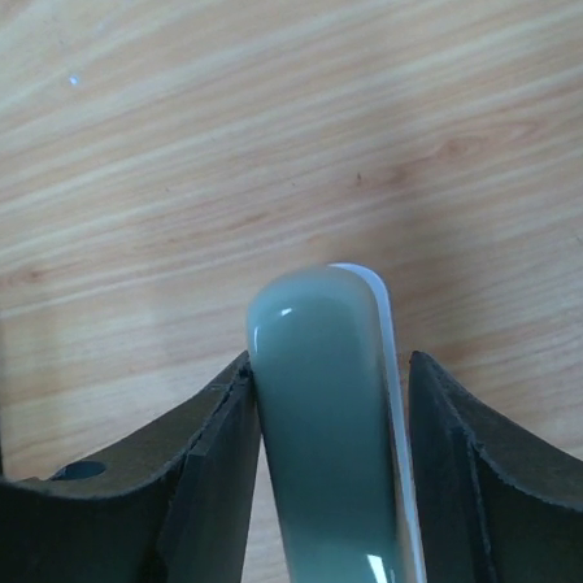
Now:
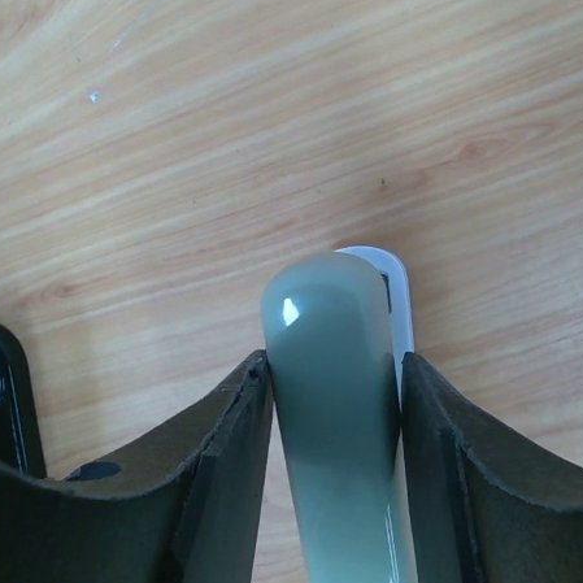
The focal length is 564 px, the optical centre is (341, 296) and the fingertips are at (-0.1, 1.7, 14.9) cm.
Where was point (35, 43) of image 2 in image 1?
[21, 24]
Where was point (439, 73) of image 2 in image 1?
[422, 66]
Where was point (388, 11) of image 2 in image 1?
[375, 1]
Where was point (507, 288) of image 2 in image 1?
[485, 294]
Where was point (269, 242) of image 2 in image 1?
[240, 234]
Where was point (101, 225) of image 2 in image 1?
[74, 210]
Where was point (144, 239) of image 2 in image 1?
[116, 226]
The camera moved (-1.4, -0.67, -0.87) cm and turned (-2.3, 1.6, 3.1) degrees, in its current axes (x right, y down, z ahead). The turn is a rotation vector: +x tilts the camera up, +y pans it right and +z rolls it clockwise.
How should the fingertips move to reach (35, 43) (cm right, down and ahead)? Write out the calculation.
Match in image 1: (21, 24)
Lens distortion: small
Without the rotation = (21, 24) rotated by (2.3, -1.6, -3.1) degrees = (-22, 10)
Disparity in x = -22 - 35 = -57 px
Pixels from centre = -22 - 341 = -363 px
Depth = (focal length × move right - pixels from centre × move ahead) / disparity = (564 × (-1.4) - (-363) × (-0.87)) / (-57) = (-789.6 - 315.81) / (-57) = -1105.41 / (-57) = 19.4 cm
Right of the camera ≈ -10.6 cm
Down from the camera ≈ -8.9 cm
Offset = (right, down, depth) - fingertips = (-10.6, -8.9, 19.4) - (-0.1, 1.7, 14.9) = (-10.5, -10.6, 4.5) cm
Would the fingertips close on that exact spot? no
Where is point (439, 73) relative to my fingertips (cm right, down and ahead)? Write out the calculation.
Match in image 1: (422, 66)
Lens distortion: small
Without the rotation = (422, 66) rotated by (2.3, -1.6, -3.1) degrees = (394, 36)
Disparity in x = 394 - 439 = -45 px
Pixels from centre = 394 - 341 = 53 px
Depth = (focal length × move right - pixels from centre × move ahead) / disparity = (564 × (-1.4) - 53 × (-0.87)) / (-45) = (-789.6 - (-46.11)) / (-45) = -743.49 / (-45) = 16.5 cm
Right of the camera = (x - centre x) × depth / focal length = (439 - 341) × 16.5 / 564 = 2.9 cm
Down from the camera = (y - centre y) × depth / focal length = (73 - 296) × 16.5 / 564 = -6.5 cm
Offset = (right, down, depth) - fingertips = (2.9, -6.5, 16.5) - (-0.1, 1.7, 14.9) = (3.0, -8.2, 1.6) cm
Would the fingertips close on that exact spot? no
